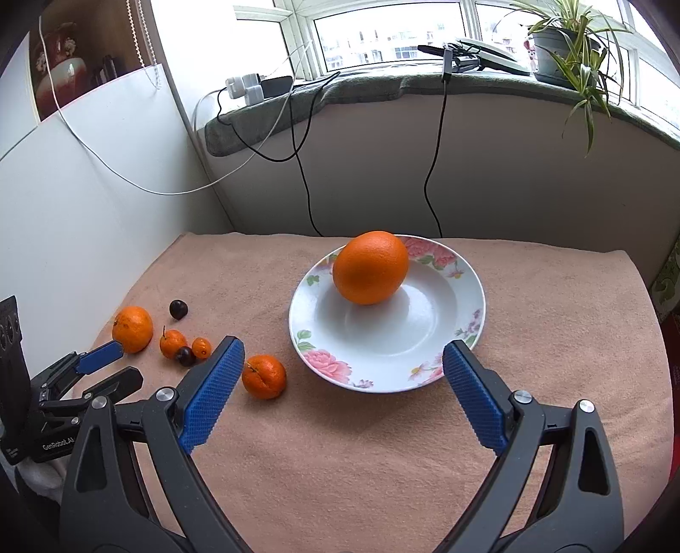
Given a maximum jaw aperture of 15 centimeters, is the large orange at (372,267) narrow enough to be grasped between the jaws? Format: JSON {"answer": true}
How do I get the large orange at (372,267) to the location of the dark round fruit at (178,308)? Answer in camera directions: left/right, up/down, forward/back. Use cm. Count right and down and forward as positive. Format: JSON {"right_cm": -25.4, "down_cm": 5.6, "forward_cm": 8.5}
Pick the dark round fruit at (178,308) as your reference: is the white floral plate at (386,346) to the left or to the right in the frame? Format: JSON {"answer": "right"}
